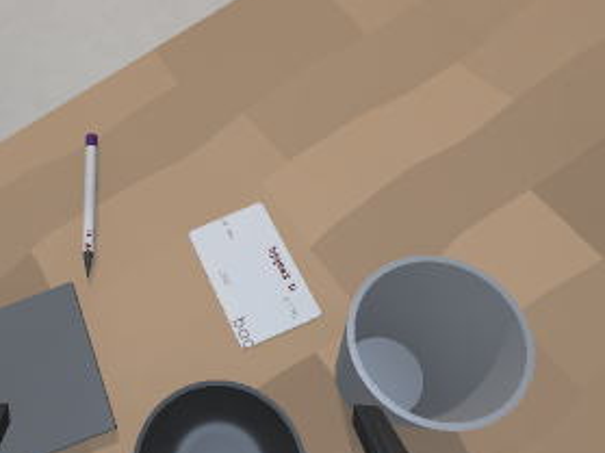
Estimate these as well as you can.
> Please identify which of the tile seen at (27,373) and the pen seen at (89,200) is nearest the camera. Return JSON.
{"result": "tile"}
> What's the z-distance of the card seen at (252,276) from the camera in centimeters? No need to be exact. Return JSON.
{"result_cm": 36}
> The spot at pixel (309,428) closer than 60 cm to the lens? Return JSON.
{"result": true}
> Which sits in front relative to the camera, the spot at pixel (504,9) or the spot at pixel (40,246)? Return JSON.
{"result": "spot at pixel (40,246)"}
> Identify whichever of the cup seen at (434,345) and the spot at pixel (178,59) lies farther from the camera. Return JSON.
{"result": "spot at pixel (178,59)"}
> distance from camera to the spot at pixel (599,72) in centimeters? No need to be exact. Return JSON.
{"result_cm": 45}
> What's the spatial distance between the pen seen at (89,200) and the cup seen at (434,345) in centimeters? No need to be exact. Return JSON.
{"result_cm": 23}
